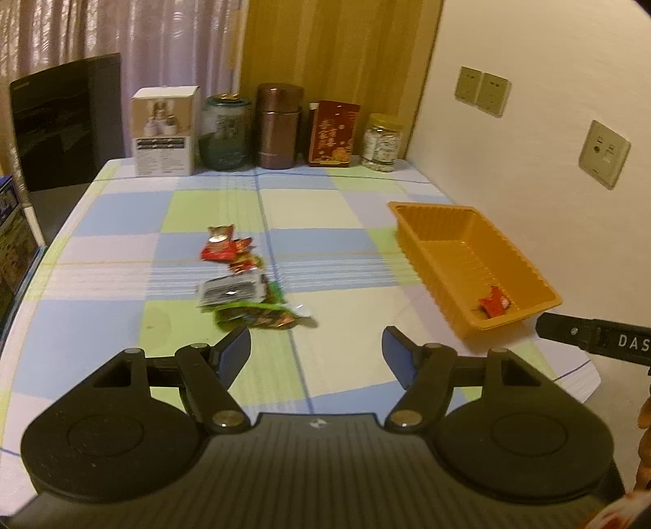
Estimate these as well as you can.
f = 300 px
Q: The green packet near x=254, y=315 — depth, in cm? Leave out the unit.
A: 33.1
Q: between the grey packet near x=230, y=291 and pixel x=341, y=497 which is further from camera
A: grey packet near x=230, y=291
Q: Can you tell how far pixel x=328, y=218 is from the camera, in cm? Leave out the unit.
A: 55.0
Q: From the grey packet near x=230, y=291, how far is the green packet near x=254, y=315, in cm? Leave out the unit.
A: 4.2
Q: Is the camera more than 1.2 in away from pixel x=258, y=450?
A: yes
